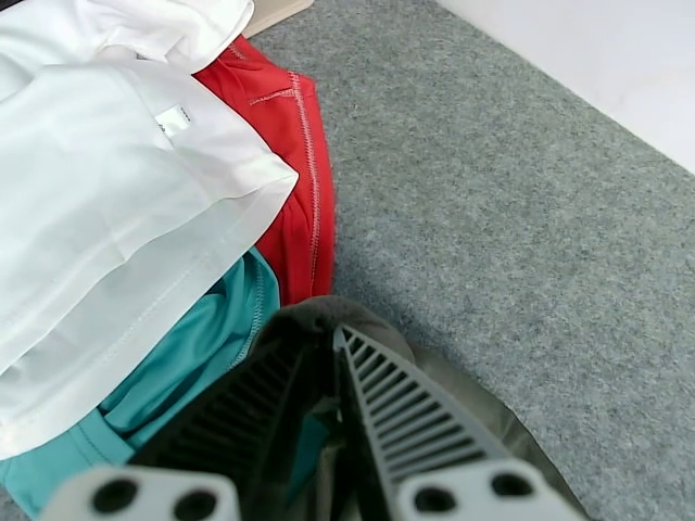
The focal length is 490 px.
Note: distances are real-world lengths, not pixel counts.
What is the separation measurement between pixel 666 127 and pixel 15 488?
1.513ft

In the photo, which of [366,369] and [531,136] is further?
[531,136]

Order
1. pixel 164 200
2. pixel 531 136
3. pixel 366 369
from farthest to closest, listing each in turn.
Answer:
1. pixel 531 136
2. pixel 164 200
3. pixel 366 369

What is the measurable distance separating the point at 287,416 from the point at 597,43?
38.6 centimetres

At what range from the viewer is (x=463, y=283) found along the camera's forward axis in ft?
1.03

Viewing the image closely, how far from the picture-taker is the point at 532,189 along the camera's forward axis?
340 millimetres

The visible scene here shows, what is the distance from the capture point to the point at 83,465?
8.64 inches

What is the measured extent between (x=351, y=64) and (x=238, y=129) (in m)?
0.12

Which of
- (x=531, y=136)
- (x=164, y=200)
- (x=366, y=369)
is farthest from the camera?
(x=531, y=136)

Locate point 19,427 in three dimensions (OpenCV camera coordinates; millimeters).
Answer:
(-144, 77, 222)

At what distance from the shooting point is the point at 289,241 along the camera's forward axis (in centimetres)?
29.3

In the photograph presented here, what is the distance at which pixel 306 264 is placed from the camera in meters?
0.29

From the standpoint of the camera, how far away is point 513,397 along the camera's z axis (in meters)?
0.29

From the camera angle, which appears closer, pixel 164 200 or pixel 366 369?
pixel 366 369

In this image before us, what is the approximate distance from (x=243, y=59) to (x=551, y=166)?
0.735ft

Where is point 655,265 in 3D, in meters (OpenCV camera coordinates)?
(0.212, 0.007, 0.333)

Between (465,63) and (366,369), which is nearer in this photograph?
(366,369)

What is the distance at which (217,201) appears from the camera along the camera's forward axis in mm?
270

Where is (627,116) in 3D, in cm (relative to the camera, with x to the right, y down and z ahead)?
(21.8, -10.6, 37.6)

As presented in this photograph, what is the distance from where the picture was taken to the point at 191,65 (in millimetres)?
310

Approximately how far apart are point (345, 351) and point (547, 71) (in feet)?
1.17

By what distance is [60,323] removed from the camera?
23.1cm

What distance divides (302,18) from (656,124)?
10.78 inches
